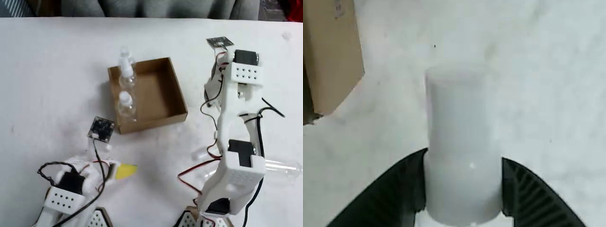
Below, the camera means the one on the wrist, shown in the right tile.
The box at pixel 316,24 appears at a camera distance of 139 millimetres.
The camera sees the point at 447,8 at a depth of 184 millimetres.
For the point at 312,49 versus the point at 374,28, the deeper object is the point at 374,28.
